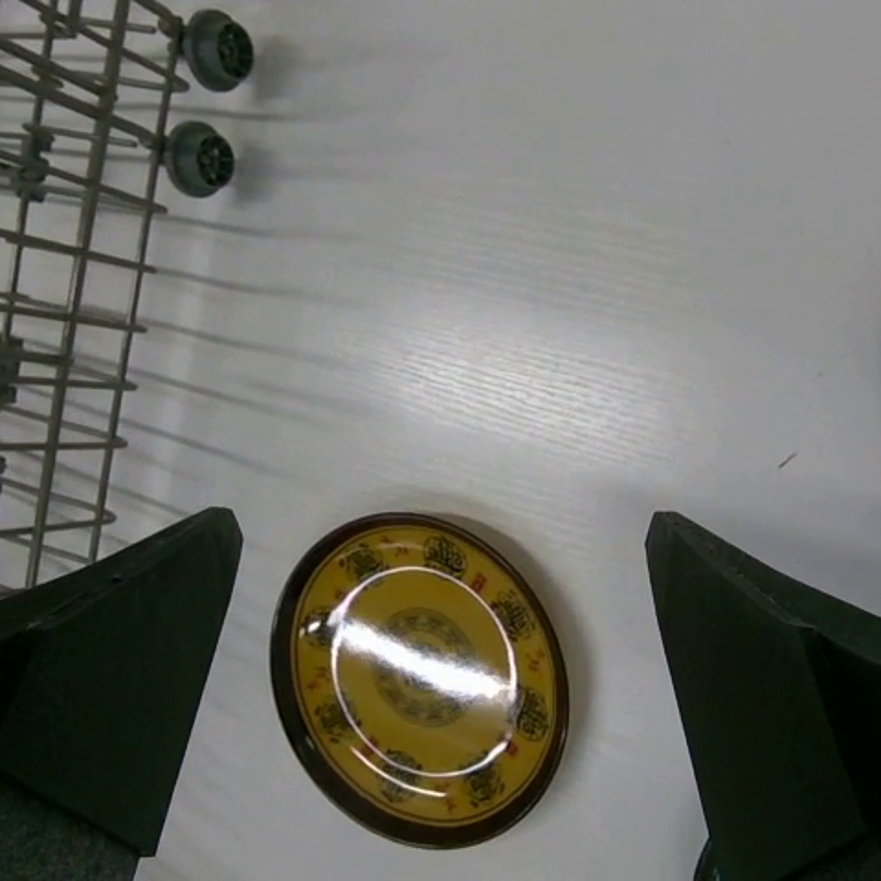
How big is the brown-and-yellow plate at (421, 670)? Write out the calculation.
Real span ≈ 14.9 cm
Opposite edges: (342, 527), (496, 834)
Span in the image = √((496 − 342)² + (834 − 527)²) = 343 px
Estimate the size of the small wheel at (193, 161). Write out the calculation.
Real span ≈ 3.2 cm
Opposite edges: (173, 182), (219, 136)
Span in the image = √((219 − 173)² + (182 − 136)²) = 65 px
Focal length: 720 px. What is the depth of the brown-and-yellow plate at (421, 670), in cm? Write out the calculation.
Distance = focal length × real span ÷ span in the image = 720 × 14.9 ÷ 343 = 31.3 cm
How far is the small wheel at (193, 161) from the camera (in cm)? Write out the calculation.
Distance = focal length × real span ÷ span in the image = 720 × 3.2 ÷ 65 = 35.4 cm
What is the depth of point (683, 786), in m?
0.287
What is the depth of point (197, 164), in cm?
34.5
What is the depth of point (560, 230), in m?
0.307
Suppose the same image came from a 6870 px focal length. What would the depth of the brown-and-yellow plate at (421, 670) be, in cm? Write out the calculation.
Distance = focal length × real span ÷ span in the image = 6870 × 14.9 ÷ 343 = 298.4 cm
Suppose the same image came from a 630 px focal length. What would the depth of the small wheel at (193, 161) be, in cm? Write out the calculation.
Distance = focal length × real span ÷ span in the image = 630 × 3.2 ÷ 65 = 31.0 cm
